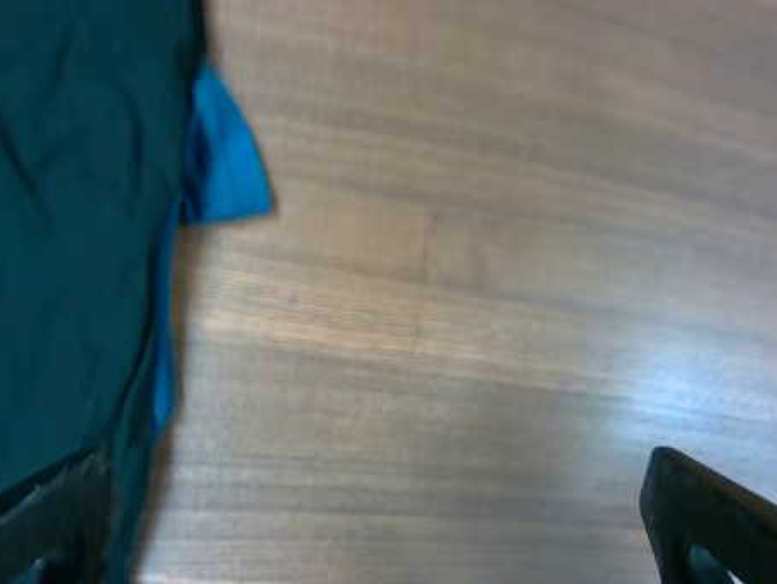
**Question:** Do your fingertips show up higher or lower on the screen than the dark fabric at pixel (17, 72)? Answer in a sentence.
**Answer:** The fingertips are lower in the image.

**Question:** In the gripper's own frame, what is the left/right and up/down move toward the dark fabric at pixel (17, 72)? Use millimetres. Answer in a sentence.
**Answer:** Aligning the claw with the dark fabric at pixel (17, 72) in the end effector's frame takes 174 mm to the left and 46 mm up.

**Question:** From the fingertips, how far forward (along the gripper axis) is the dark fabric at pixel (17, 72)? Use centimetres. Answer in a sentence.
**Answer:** For the fingertips to be even with the dark fabric at pixel (17, 72), the arm must advance 20.6 cm.

